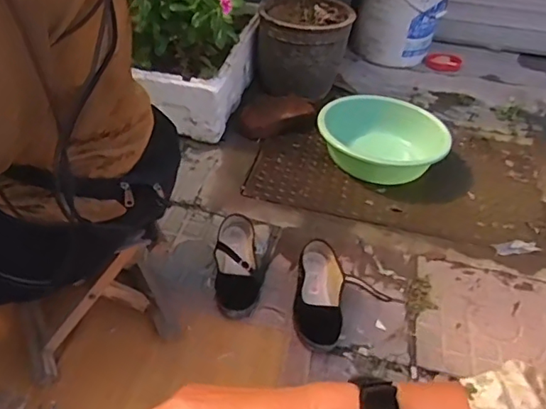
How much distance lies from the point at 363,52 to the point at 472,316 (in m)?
1.118

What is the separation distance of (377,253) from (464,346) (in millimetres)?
269

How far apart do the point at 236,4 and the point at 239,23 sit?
456mm

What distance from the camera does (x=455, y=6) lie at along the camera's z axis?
1960 millimetres

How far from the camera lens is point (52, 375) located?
0.898 meters

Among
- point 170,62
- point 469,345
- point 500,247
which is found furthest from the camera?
point 170,62

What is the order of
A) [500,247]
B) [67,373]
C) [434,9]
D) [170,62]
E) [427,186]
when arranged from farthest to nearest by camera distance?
[434,9] > [170,62] > [427,186] > [500,247] > [67,373]

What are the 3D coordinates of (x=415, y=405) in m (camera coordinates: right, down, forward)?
(0.088, 0.125, 0.353)

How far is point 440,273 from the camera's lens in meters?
1.205

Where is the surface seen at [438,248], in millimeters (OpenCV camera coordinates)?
(371, 98, 1267)

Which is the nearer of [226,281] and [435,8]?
[226,281]

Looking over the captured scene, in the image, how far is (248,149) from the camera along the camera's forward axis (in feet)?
4.940

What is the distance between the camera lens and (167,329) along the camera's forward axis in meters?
1.014

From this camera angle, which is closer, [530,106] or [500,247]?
[500,247]

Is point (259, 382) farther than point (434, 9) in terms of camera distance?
No

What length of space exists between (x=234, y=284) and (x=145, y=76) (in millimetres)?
666

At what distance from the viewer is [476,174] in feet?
4.892

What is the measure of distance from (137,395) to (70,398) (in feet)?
0.353

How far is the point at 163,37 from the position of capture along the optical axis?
1.433 metres

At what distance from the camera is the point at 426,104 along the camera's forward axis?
1.791 metres

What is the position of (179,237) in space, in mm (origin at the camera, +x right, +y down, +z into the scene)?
(-206, 71, 1184)

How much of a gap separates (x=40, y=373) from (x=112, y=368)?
11.9 cm

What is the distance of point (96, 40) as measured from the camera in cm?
57.8
